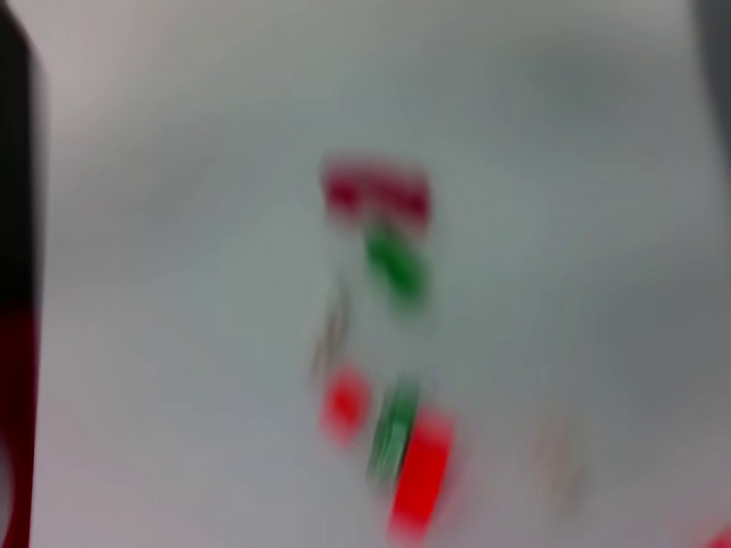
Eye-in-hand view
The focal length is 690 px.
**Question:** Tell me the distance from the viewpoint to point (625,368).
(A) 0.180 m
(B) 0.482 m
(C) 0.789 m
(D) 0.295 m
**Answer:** D

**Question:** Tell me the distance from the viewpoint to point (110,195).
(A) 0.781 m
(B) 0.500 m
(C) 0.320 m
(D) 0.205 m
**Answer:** C

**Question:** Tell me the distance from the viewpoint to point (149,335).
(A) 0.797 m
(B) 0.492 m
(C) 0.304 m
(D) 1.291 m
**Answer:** C

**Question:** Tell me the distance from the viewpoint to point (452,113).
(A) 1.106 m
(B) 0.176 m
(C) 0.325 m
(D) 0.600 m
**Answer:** C

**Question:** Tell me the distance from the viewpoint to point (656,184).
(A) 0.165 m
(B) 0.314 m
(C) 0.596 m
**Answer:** B

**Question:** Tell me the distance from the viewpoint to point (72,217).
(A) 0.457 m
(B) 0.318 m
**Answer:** B

